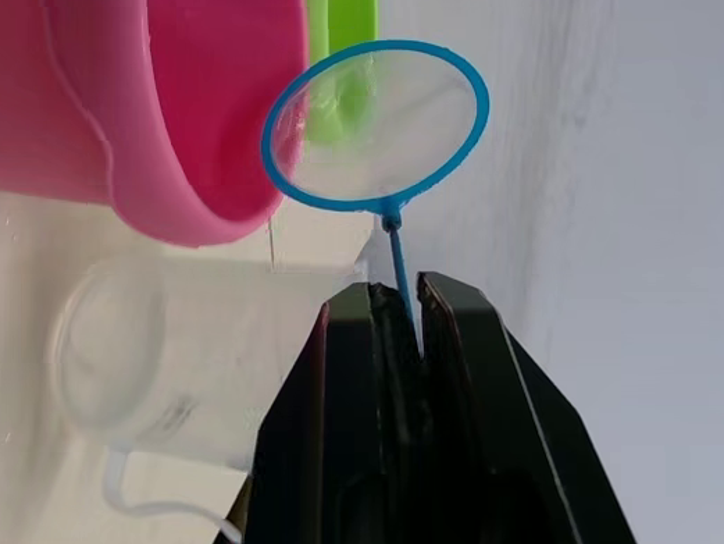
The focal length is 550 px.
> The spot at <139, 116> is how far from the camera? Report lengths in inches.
About 4.5 in.
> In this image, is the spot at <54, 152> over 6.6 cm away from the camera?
Yes
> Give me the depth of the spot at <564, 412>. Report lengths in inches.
The camera is 2.5 in from the spot at <564, 412>.
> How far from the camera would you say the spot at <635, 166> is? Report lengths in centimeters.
61.9 cm.
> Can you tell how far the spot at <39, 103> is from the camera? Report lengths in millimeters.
Its depth is about 119 mm.
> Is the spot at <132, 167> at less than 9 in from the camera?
Yes
